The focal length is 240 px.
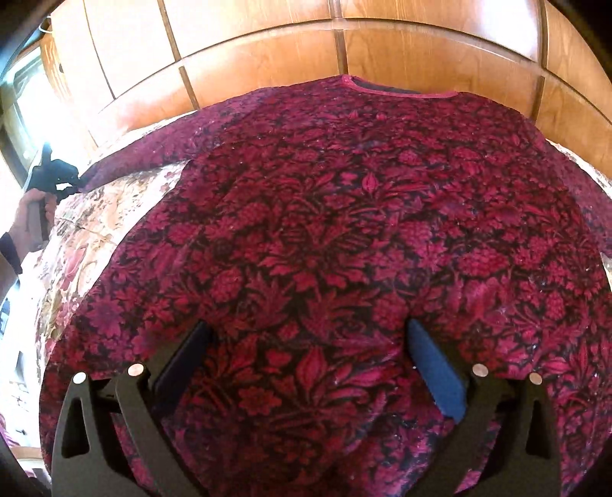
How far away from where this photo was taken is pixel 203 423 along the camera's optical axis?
75mm

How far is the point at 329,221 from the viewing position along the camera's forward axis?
127 mm

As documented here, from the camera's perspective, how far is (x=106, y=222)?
0.209 metres

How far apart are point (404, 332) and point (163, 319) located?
0.401 ft

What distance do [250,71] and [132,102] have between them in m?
0.464

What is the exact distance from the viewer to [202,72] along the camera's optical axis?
0.386m

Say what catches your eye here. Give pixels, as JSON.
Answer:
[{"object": "wooden panelling", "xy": [268, 49]}, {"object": "flowered bedspread", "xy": [95, 214]}]

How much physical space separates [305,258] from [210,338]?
6.1cm

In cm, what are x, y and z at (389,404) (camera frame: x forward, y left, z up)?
(7.3, -3.2, -5.8)

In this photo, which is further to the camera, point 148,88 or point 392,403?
point 148,88

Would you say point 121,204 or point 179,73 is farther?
point 179,73

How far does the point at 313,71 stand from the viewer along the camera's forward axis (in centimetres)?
34.6

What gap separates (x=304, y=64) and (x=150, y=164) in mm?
329

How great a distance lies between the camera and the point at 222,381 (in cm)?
8.7

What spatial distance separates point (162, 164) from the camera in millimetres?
265

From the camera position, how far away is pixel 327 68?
333 mm

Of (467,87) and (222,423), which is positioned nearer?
(222,423)

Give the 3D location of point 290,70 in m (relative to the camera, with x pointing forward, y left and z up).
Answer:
(0.355, 0.031, 0.362)
